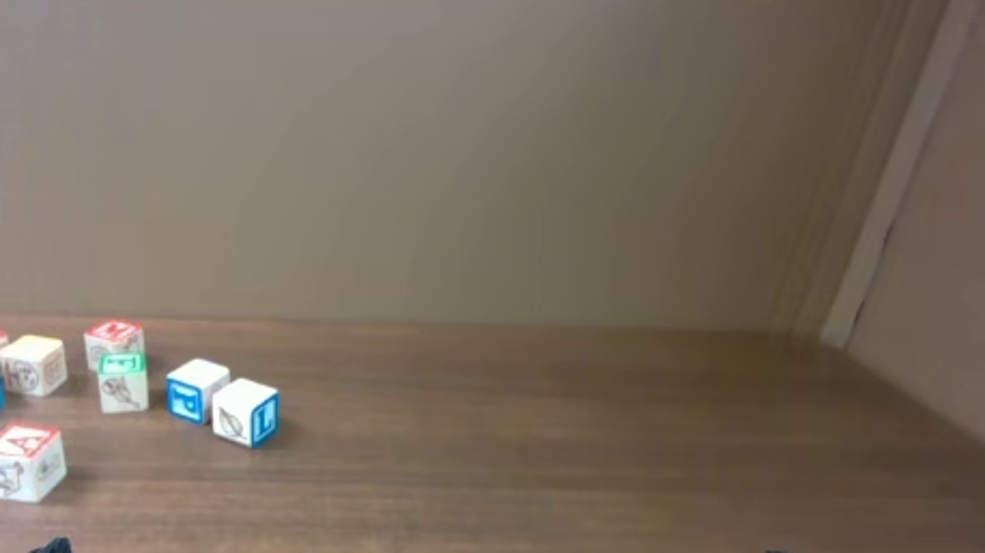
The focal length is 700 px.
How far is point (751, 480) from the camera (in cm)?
45.6
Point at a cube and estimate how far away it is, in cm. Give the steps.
Pixel: (24, 452)
Edge pixels: (23, 424), (23, 500)
Size in the image = 500 - 424 = 76 px
Real size ≈ 4.1 cm
Distance = focal length * real size / size in the image = 700 * 4.1 / 76 = 37.8 cm
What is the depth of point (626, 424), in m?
0.51
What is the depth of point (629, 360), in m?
0.61
